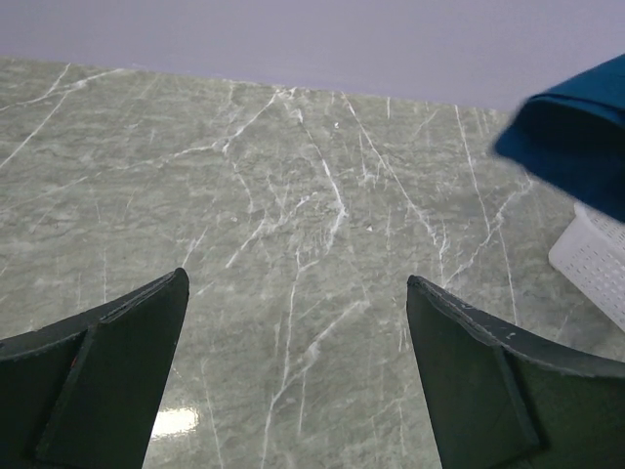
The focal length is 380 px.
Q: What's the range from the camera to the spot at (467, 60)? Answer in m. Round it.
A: 0.67m.
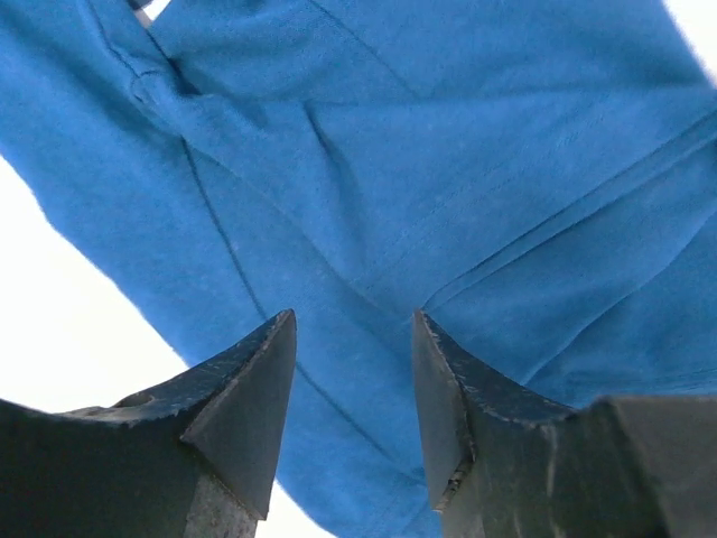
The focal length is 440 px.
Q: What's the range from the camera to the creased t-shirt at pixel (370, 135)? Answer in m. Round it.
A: 0.16m.
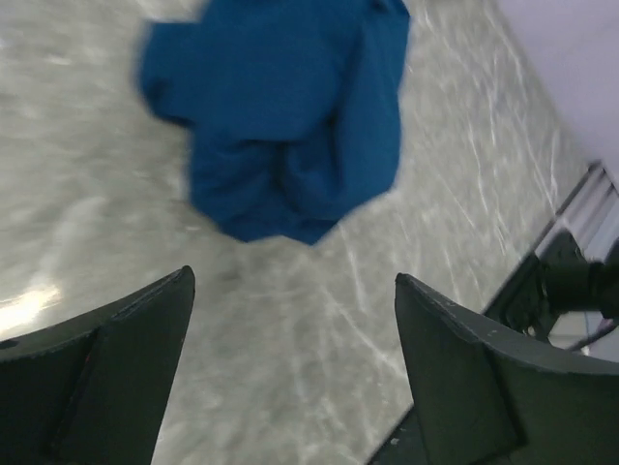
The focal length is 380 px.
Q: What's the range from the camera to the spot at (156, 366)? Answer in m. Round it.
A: 0.11m.
